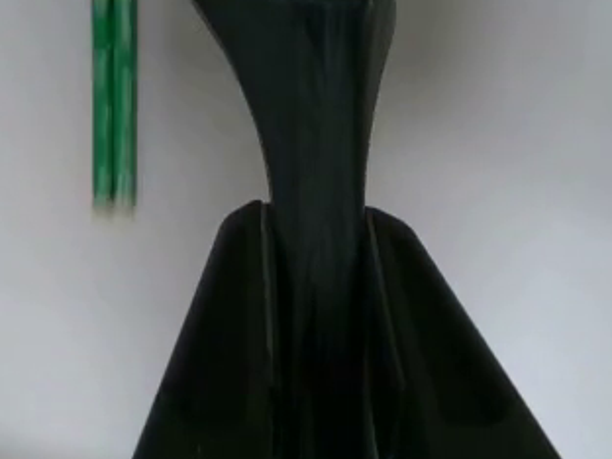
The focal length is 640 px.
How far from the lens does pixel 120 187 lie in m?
0.215

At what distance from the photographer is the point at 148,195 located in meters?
0.215

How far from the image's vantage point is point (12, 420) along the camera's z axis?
247mm

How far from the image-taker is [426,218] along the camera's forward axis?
0.696 feet

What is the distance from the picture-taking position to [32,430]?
24.7 centimetres

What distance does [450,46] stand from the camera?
199 millimetres

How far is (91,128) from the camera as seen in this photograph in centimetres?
21.0

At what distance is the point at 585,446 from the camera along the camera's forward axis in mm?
232
